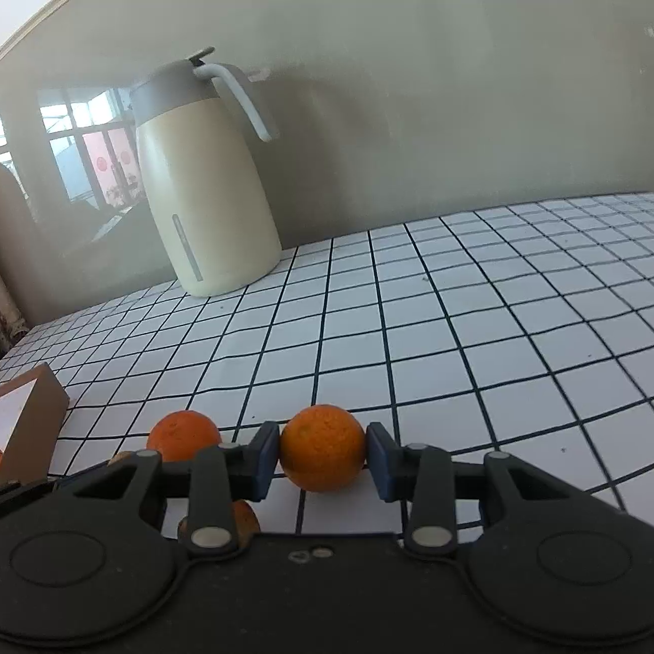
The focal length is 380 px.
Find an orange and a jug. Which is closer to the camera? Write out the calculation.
Orange: pixel (322, 445), depth ≈ 12.5 cm
Jug: pixel (210, 210), depth ≈ 36.4 cm
Compare the depths: 12.5 < 36.4
Answer: orange
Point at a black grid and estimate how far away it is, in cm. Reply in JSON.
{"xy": [501, 284], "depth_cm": 27.8}
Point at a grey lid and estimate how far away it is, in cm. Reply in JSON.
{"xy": [171, 87], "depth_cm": 30.1}
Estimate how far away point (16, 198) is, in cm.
48.8
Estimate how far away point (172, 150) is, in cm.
33.2
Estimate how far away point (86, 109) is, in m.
0.41
